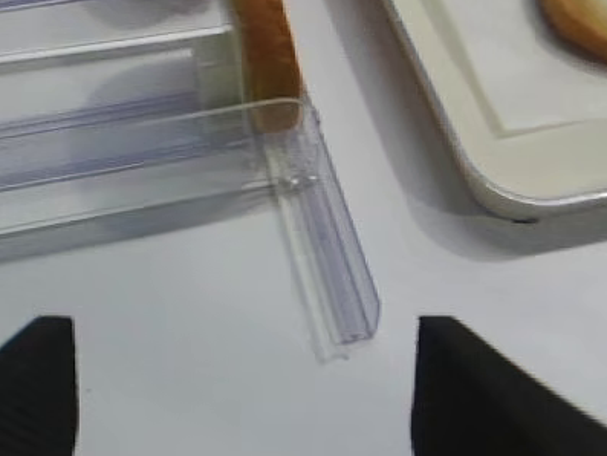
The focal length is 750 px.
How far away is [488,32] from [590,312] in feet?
0.499

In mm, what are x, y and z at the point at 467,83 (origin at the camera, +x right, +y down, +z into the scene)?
(79, -70, 368)

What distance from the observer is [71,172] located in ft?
1.096

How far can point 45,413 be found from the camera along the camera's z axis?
4.01 inches

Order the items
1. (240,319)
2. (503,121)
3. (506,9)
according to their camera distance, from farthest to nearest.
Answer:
(506,9) > (503,121) > (240,319)

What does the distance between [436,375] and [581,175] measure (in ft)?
0.844

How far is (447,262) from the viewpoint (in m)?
0.319

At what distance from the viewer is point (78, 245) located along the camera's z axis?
315mm

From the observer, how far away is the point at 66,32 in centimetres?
37.9

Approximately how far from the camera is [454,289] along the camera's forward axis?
31.3cm

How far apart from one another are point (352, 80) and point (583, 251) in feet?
0.431

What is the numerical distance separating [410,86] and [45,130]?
178 mm

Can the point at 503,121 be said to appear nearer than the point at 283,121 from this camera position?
No

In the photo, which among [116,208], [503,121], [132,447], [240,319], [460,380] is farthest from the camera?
[503,121]

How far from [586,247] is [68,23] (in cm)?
27.3

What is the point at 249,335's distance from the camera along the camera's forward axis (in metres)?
0.298

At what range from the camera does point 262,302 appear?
305 millimetres

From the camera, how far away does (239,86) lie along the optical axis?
303 mm

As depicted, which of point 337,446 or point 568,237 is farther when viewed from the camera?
point 568,237

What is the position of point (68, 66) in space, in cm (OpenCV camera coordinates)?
(-11.8, -8.1, 36.7)

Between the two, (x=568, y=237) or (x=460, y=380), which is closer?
(x=460, y=380)

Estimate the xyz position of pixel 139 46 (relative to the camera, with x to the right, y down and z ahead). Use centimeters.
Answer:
(-8.4, -9.3, 37.6)

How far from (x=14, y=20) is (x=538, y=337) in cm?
29.7
